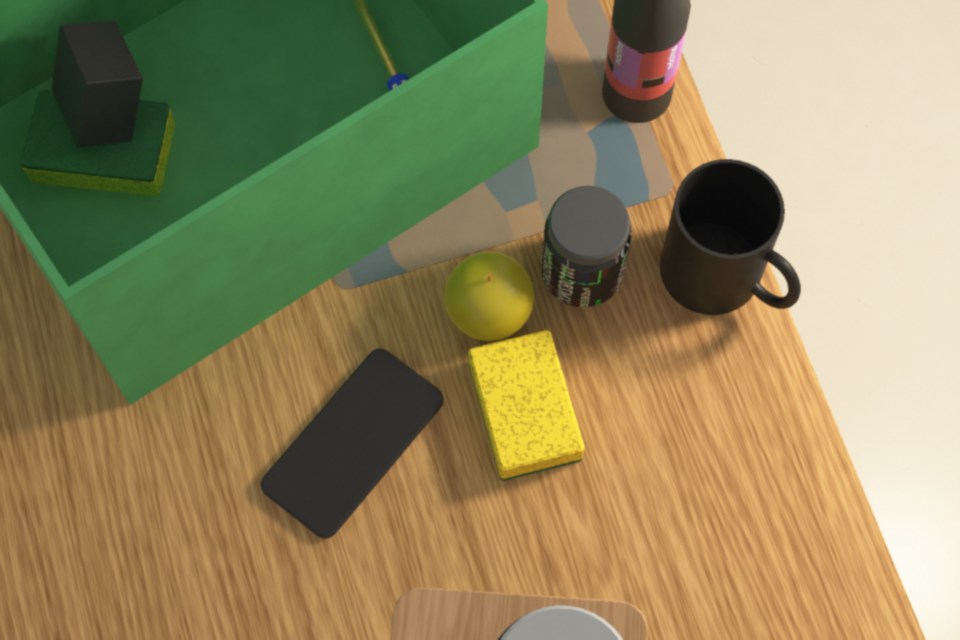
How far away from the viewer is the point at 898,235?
2.074 metres

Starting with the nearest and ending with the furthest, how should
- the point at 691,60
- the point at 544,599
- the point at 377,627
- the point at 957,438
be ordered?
1. the point at 544,599
2. the point at 377,627
3. the point at 957,438
4. the point at 691,60

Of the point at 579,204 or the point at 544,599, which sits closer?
the point at 544,599

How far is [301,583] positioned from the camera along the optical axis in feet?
4.126

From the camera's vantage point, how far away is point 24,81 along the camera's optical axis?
55.00 inches

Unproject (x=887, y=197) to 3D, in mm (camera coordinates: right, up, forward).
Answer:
(517, 155, 2093)

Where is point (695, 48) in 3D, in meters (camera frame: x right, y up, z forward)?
(0.284, 0.358, 2.174)

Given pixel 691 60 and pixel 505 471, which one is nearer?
pixel 505 471

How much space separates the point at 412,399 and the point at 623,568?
0.692 feet

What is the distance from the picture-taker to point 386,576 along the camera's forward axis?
126.0cm

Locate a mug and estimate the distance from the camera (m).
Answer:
(728, 225), 1.360 m

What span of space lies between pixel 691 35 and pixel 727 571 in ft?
3.563

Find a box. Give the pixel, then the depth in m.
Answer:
[96, 83], 1.287 m

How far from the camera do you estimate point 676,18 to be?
1267 millimetres

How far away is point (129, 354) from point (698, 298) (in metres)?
0.445

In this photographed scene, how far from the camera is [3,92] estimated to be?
1391 millimetres

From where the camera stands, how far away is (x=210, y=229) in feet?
3.778

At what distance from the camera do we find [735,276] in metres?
1.266

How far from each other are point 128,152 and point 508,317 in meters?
0.345
